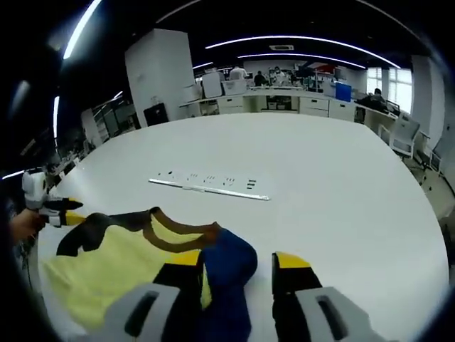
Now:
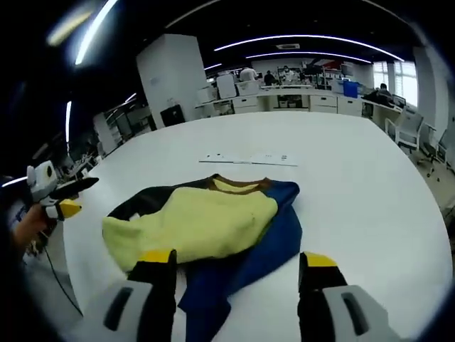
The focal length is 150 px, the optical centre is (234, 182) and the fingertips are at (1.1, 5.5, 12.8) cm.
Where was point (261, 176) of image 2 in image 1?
[213, 216]
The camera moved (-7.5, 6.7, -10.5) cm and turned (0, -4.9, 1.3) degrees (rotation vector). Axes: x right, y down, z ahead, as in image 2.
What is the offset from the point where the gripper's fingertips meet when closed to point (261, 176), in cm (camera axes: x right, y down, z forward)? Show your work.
Same point in image 1: (213, 216)
Lens distortion: small
Without the rotation = (213, 216) rotated by (0, 4.9, -1.3) degrees = (227, 216)
Disparity in y = 216 − 176 = 40 px
Pixels from centre = 216 − 182 = 34 px
Depth = (focal length × move down − pixels from centre × move ahead) ÷ disparity = (150 × 6.7 − 34 × (-10.5)) ÷ 40 = (1005 − (-357)) ÷ 40 = 1362 ÷ 40 = 34.0 cm
Right of the camera ≈ 6.3 cm
Down from the camera ≈ -1.5 cm
Offset = (right, down, depth) − fingertips = (6.3, -1.5, 34.0) − (1.1, 5.5, 12.8) = (5.2, -7.0, 21.2) cm
Between the fingers? no
